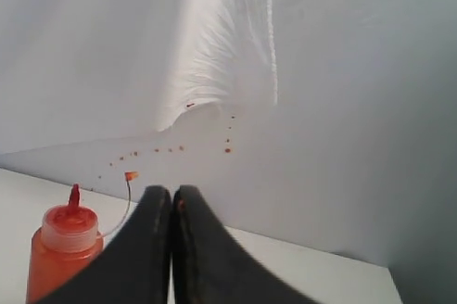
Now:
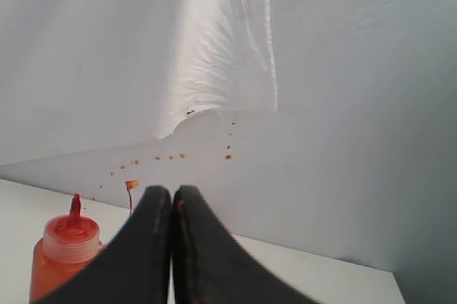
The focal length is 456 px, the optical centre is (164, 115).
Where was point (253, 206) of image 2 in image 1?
[251, 200]
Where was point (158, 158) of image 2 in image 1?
[157, 150]
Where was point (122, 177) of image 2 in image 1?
[122, 168]
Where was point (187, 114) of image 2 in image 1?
[187, 107]
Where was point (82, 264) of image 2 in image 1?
[82, 256]
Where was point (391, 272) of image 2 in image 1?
[387, 267]
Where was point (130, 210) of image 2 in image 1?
[128, 202]
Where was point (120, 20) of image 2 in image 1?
[122, 12]
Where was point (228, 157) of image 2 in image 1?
[227, 150]
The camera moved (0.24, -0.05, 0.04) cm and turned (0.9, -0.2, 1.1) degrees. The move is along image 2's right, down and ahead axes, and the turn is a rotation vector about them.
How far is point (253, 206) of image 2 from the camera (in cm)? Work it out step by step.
In image 1: (251, 200)
Lens distortion: small
Without the rotation = (251, 200) rotated by (-0.9, 0.2, -1.1) degrees = (255, 206)
Parallax in x = 255 - 253 = 2 px, too small to triangulate
Depth ≈ 79.2 cm
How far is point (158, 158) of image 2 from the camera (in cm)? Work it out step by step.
In image 1: (157, 150)
Lens distortion: small
Without the rotation = (157, 150) rotated by (-0.9, 0.2, -1.1) degrees = (159, 157)
Parallax in x = 159 - 158 = 1 px, too small to triangulate
Depth ≈ 80.1 cm
